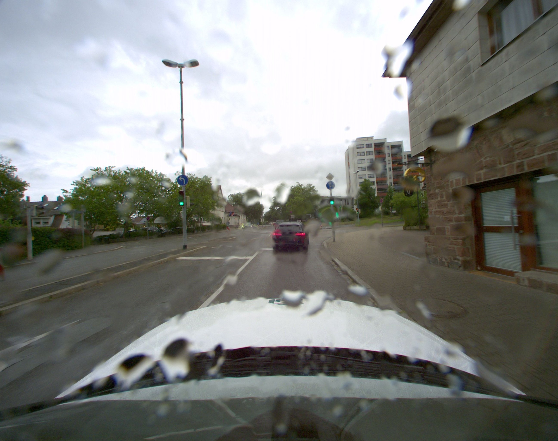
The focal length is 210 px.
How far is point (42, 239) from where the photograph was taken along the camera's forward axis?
417 cm

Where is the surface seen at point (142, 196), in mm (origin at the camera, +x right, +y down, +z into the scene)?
(-21577, -3389, 32004)

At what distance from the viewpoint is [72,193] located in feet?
103

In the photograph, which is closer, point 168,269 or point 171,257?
point 168,269

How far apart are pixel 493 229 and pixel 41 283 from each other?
31.0 feet

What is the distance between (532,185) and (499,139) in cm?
104

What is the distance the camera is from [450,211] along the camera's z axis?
213 inches

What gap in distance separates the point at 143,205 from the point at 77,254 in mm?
36848

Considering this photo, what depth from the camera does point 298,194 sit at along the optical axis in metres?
77.2

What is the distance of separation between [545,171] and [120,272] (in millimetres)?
9959

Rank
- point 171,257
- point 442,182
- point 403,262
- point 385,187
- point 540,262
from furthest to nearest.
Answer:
point 385,187 → point 171,257 → point 403,262 → point 442,182 → point 540,262

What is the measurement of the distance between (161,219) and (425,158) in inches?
1535

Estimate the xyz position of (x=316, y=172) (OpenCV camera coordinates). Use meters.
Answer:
(2.32, -3.20, 14.43)

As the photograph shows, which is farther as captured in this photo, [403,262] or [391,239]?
[391,239]

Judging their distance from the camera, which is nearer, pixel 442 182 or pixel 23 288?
pixel 23 288

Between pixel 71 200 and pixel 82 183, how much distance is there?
16.1 feet

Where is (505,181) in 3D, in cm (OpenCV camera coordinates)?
(466, -78, 437)

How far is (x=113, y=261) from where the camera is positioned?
867cm

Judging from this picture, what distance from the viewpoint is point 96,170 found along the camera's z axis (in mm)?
32741

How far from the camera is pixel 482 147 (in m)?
4.52

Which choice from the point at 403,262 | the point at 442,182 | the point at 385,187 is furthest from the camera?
the point at 385,187

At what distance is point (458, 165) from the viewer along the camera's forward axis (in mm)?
5100

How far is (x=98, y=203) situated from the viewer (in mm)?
30821
